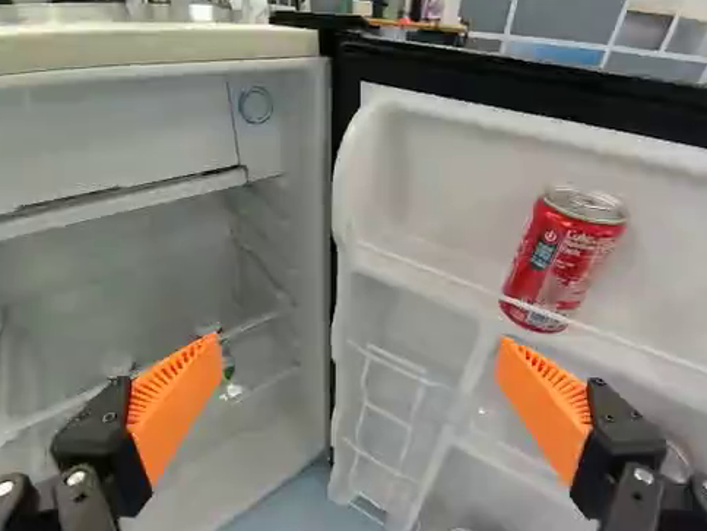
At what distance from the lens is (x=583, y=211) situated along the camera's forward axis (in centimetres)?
21.9

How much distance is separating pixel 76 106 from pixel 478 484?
2.082ft

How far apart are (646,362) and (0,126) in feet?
1.665

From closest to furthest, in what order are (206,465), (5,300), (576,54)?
(5,300) < (206,465) < (576,54)

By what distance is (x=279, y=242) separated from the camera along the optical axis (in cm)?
55.0

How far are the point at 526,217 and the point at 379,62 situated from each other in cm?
17.8

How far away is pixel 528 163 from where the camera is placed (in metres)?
0.267

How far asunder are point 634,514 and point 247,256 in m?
0.697

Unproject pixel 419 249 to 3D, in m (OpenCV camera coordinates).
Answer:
(0.065, -0.015, 0.343)

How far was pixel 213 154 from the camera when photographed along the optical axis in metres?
0.396

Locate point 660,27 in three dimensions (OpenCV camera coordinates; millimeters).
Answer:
(2354, -1825, 2545)

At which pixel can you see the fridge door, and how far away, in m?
(433, 177), 0.317 m

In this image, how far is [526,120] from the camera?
248 mm

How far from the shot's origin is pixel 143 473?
117mm

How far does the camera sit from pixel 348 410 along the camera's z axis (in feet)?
1.584

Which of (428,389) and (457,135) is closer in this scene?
(457,135)

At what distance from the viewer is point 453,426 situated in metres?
0.379

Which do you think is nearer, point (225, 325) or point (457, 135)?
point (457, 135)
